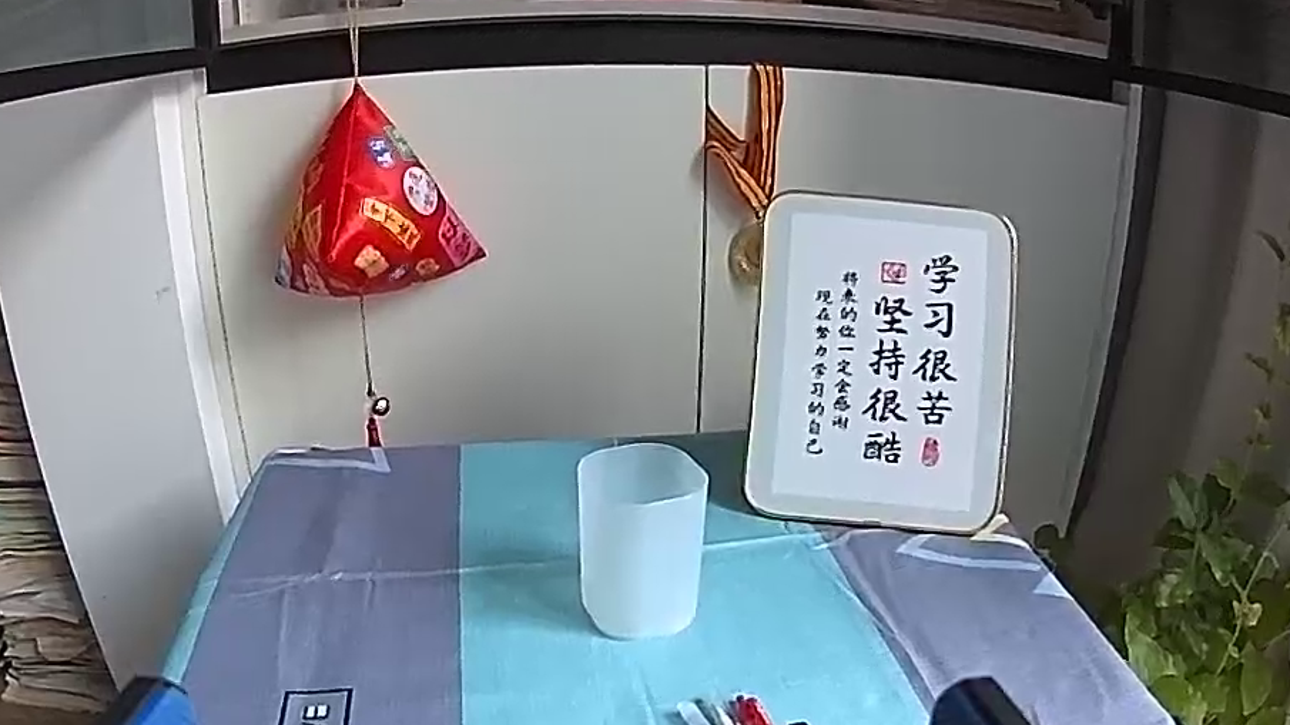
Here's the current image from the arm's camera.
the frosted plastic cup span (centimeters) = 11.6
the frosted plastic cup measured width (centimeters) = 7.0
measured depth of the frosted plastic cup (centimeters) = 48.2
